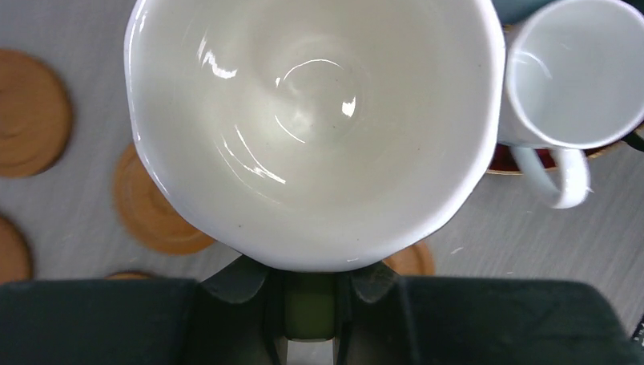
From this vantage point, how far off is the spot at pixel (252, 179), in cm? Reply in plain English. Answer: The z-distance from the camera to the spot at pixel (252, 179) is 10.2 centimeters.
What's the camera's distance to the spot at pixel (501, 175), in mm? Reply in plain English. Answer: The range from the camera to the spot at pixel (501, 175) is 303 millimeters.
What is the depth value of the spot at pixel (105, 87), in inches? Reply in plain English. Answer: The camera sees the spot at pixel (105, 87) at a depth of 11.6 inches.
